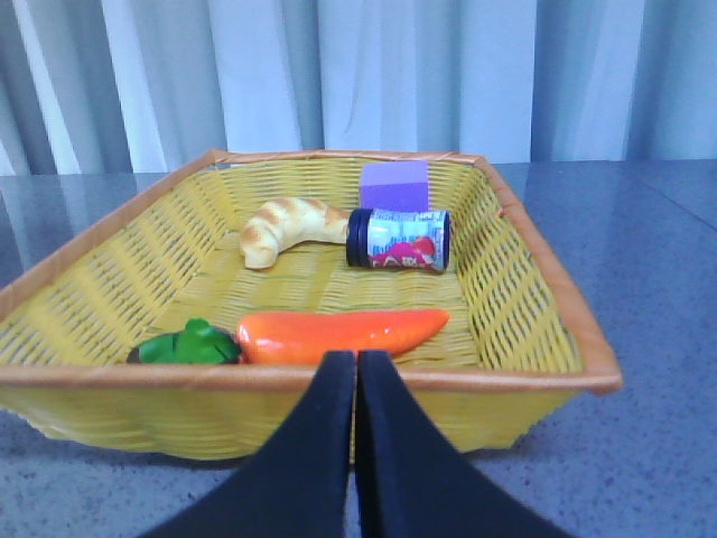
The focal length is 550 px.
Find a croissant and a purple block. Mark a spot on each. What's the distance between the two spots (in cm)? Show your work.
Croissant: pixel (285, 223), depth ≈ 46.5 cm
Purple block: pixel (392, 185), depth ≈ 45.9 cm
Gap in the image plane ≈ 9.6 cm
Depth gap = 46.5 − 45.9 = 0.6 cm
Distance = √(gap in the image plane² + depth gap²) = √(9.6² + 0.6²) = 9.6 cm
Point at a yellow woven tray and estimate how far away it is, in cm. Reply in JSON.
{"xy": [521, 344], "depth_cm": 28.6}
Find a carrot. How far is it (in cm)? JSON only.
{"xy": [270, 336], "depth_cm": 27.8}
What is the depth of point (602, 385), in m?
0.20
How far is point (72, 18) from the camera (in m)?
0.69
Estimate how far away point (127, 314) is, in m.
0.35
